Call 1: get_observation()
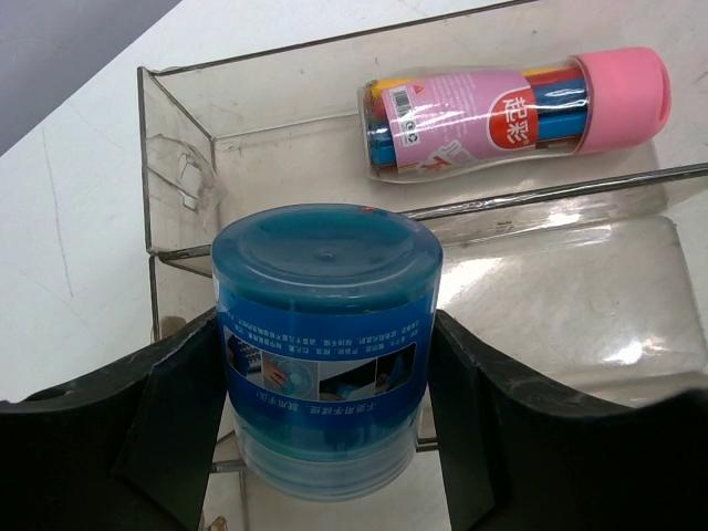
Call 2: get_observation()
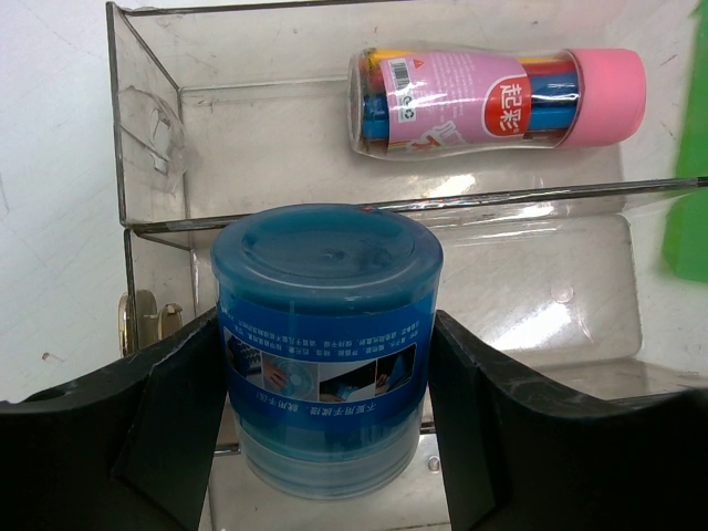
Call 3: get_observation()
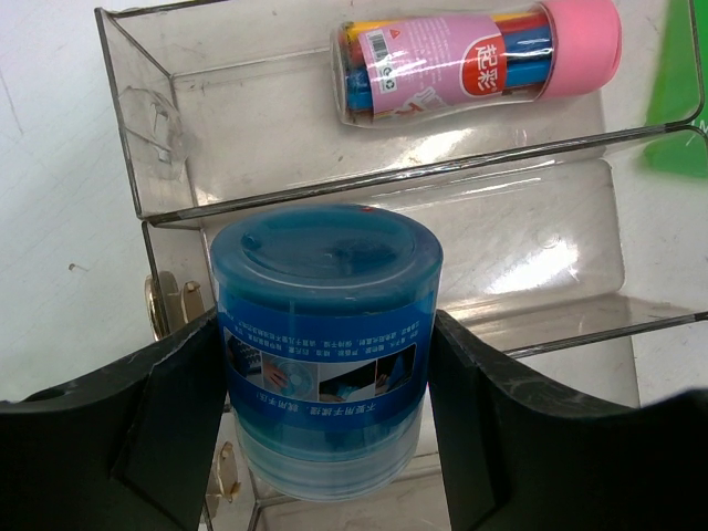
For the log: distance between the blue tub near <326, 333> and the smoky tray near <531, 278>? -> 17.3 centimeters
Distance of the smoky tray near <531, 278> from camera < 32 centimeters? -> Yep
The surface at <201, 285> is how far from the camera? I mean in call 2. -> 21.0 centimeters
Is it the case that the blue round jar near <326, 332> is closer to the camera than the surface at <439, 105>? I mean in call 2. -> Yep
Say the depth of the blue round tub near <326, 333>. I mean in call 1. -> 9.8 centimeters
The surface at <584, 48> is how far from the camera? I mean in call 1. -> 22.0 centimeters
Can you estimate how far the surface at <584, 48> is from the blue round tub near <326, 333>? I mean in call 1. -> 21.8 centimeters
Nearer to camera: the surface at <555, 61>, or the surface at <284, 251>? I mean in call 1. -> The surface at <284, 251>
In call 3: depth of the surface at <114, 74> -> 22.0 centimeters
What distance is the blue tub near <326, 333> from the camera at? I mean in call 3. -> 9.8 centimeters
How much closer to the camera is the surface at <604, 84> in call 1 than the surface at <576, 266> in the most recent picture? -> 6.3 centimeters
